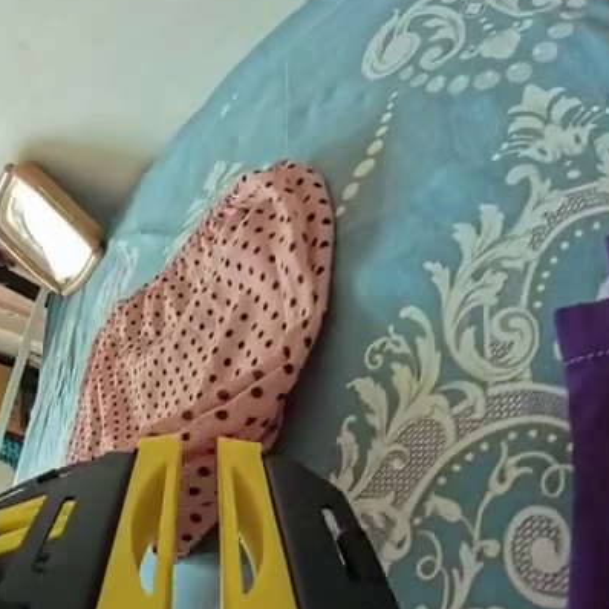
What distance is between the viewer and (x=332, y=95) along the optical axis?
1.376 ft

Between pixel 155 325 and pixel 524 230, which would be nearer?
pixel 524 230

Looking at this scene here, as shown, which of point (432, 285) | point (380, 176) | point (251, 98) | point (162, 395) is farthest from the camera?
point (251, 98)

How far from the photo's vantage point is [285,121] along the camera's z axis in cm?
47.7

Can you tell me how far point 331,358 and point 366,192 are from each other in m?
0.126

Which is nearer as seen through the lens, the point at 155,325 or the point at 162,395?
the point at 162,395

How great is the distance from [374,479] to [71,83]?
0.924 metres

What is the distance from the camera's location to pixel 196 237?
1.495ft

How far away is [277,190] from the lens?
346 millimetres

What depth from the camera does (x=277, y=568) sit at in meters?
0.070

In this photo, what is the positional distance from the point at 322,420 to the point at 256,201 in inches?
8.15

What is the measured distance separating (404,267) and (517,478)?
13.3cm

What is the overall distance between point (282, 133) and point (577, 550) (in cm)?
45.2

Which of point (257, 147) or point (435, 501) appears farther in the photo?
point (257, 147)

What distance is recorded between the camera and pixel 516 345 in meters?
0.179

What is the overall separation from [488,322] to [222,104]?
0.633m

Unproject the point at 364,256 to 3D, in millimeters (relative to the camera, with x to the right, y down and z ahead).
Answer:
(38, -31, 281)

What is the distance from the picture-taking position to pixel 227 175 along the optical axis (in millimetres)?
546

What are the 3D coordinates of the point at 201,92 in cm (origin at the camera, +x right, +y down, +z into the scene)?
(-17.1, -41.7, 80.1)

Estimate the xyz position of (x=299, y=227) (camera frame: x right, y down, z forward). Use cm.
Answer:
(-0.3, -5.6, 32.0)

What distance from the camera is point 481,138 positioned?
0.251 metres

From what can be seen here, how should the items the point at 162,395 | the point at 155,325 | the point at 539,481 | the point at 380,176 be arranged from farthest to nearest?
the point at 155,325
the point at 162,395
the point at 380,176
the point at 539,481

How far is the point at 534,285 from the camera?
0.185 m
